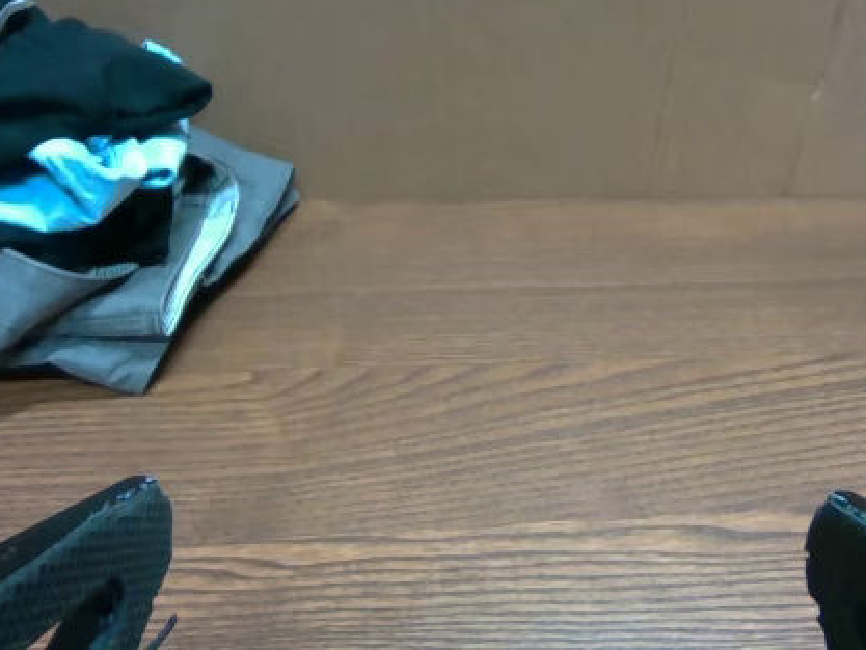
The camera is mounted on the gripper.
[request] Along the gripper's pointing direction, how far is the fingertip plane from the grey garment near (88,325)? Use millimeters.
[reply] 233 mm
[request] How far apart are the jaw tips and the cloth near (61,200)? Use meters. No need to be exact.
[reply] 0.33 m
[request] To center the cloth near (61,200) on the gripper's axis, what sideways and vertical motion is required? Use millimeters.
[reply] left: 214 mm; down: 38 mm
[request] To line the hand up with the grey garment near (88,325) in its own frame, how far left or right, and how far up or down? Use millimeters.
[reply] left: 213 mm; down: 104 mm
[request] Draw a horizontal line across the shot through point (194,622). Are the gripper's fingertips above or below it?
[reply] above
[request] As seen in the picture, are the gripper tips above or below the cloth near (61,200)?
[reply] below
